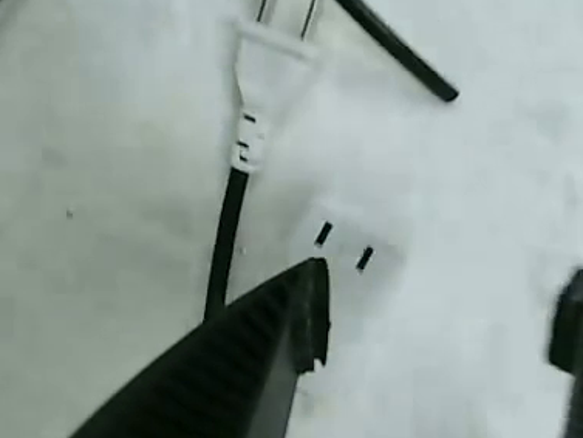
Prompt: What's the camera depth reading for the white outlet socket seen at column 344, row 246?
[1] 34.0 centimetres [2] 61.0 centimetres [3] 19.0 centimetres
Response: [3]

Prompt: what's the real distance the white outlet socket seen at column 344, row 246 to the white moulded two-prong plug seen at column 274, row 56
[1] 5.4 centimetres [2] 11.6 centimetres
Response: [1]

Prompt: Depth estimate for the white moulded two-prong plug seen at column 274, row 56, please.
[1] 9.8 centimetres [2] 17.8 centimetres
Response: [2]

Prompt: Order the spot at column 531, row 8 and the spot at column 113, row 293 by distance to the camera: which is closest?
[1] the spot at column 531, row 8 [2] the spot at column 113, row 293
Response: [1]

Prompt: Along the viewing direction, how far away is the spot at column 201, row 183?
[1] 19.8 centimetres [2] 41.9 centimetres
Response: [1]

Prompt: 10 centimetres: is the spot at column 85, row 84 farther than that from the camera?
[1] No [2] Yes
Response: [2]

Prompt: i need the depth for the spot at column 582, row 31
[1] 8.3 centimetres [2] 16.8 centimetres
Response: [2]

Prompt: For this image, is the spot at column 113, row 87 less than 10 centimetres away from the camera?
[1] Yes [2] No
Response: [2]

